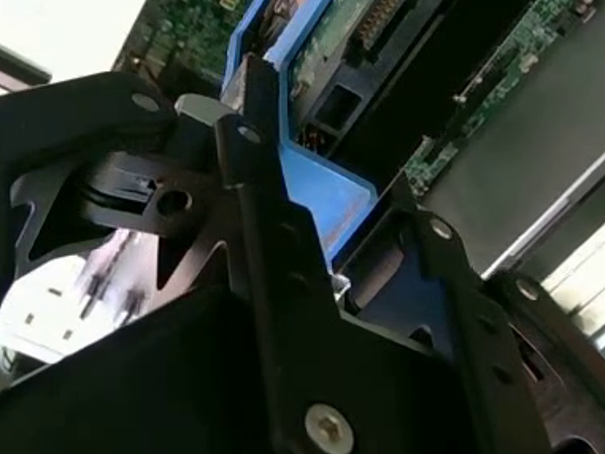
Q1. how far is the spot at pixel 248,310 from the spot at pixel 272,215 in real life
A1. 20 mm

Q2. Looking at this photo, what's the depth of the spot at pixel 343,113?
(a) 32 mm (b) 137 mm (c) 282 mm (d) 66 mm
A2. (b)

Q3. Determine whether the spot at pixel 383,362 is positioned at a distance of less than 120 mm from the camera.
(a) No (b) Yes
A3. (b)

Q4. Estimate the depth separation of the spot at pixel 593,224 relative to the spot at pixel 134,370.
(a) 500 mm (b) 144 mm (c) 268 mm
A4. (c)

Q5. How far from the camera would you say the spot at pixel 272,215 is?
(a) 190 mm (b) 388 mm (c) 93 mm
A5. (c)

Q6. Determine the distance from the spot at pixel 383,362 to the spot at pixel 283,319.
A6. 19 mm

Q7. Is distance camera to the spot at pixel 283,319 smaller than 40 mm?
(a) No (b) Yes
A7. (a)

